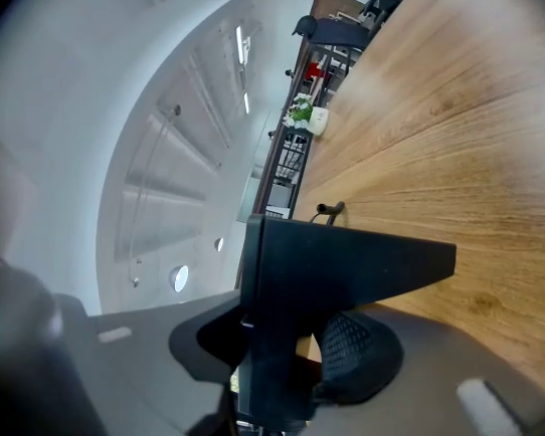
The surface at (227, 235) and the surface at (316, 125) are 5.95 meters apart.
The surface at (409, 254) lies at a distance from the surface at (151, 228) of about 4.56 meters.
Relative to the camera, the surface at (409, 254) sits at a depth of 0.07 meters.
